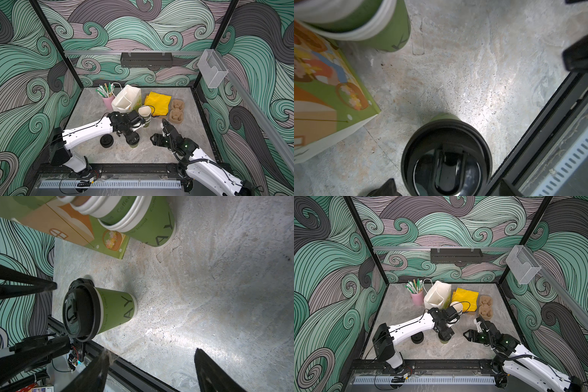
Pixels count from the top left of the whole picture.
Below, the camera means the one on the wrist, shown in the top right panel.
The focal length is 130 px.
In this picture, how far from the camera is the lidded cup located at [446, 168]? 10.2cm
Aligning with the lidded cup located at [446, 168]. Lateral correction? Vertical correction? 0.0cm to the left, 0.4cm up
